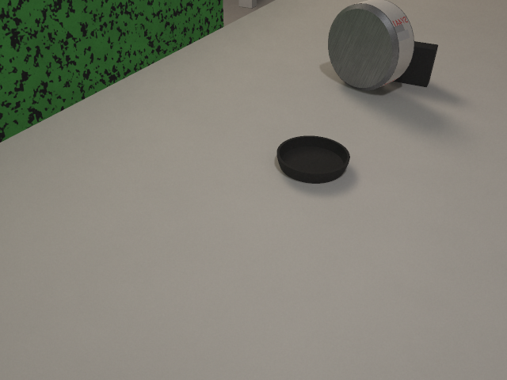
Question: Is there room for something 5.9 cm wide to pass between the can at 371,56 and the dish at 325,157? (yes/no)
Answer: yes

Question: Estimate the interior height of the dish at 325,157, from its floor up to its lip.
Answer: about 0.8 cm

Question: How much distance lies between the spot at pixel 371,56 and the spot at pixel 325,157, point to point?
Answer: about 14.4 cm

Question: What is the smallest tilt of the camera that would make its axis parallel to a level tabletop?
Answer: about 36 deg

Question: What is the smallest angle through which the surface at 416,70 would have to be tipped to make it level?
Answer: about 90 deg

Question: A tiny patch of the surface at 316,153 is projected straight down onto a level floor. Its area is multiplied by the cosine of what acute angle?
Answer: about 0 deg

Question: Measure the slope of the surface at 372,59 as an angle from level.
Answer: about 90 deg

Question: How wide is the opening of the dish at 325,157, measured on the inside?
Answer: about 5.2 cm

